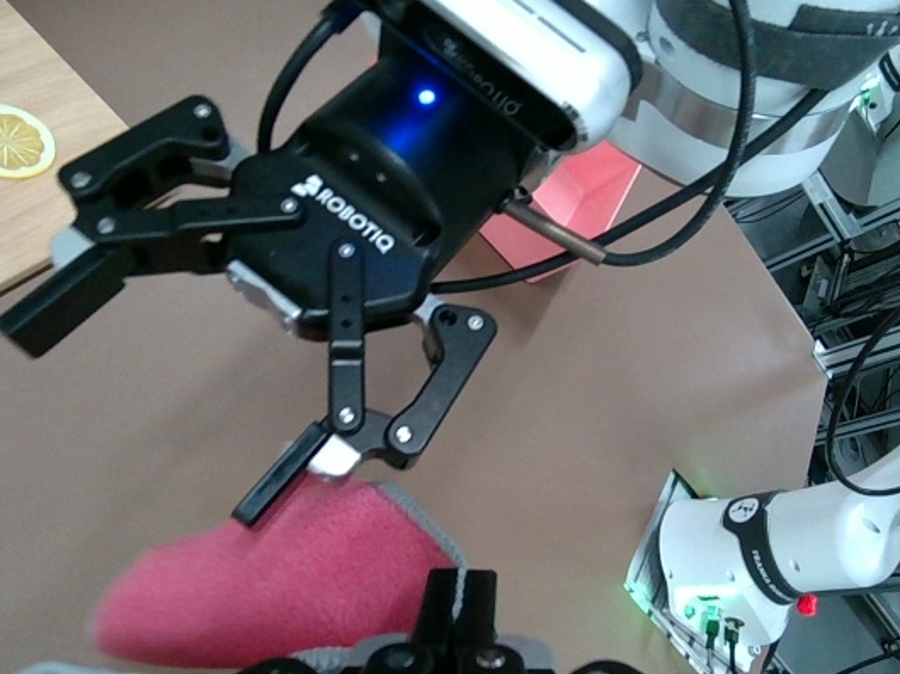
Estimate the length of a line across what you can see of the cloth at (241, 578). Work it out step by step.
True span ≈ 9.9 cm
Edge pixels: (97, 608), (437, 539)
Span in pixels = √((437 - 97)² + (608 - 539)²) = 347 px
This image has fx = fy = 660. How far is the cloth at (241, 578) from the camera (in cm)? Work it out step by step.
Distance = focal length · true span / span in pixels = 660 · 9.9 / 347 = 18.8 cm
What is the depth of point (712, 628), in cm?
79.1
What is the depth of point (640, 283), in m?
0.997
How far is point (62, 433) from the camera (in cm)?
45.6
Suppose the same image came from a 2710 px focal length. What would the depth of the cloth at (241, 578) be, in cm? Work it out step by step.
Distance = focal length · true span / span in pixels = 2710 · 9.9 / 347 = 77.3 cm
